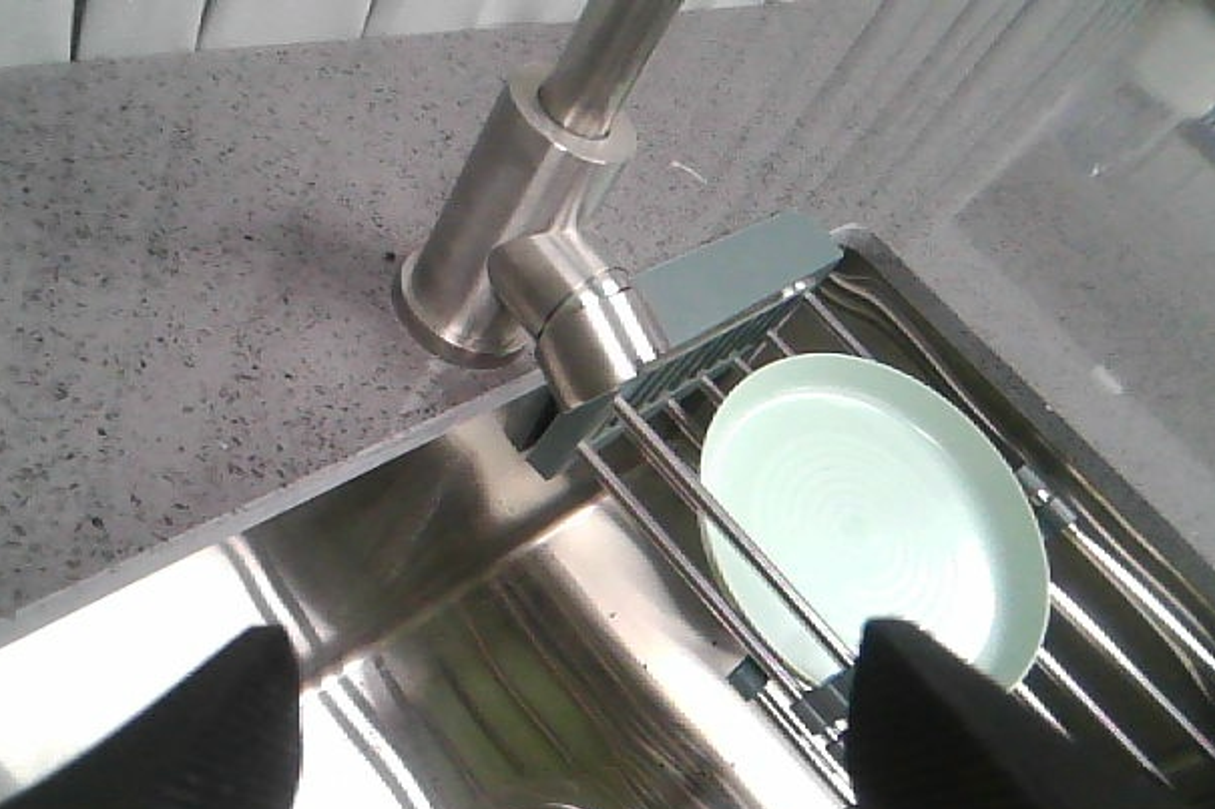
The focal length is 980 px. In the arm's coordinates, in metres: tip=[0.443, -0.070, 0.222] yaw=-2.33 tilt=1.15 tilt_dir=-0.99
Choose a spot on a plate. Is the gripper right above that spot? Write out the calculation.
Plate: pixel (906, 500)
Where the gripper would land: below the image
Error right in the image ≈ 0.280 m
Error up in the image ≈ 0.247 m
Image right, in the arm's axes = (cos(yaw), sin(yaw)) = (cos(-2.33), sin(-2.33)) = (-0.688, -0.725)
Image up, in the arm's axes = (-sin(yaw), cos(yaw)) = (0.725, -0.688)
Move = error right × image right + error up × image up = 0.280 × (-0.688, -0.725) + 0.247 × (0.725, -0.688) = (-0.014, -0.373) m
Goal = tip + move = (0.443, -0.070) + (-0.014, -0.373) = (0.429, -0.443) m
Length of the move = √((-0.014)² + (-0.373)²) = 0.373 m
Lined up (within 0.02 m)? 0.373 ≥ 0.02, so no
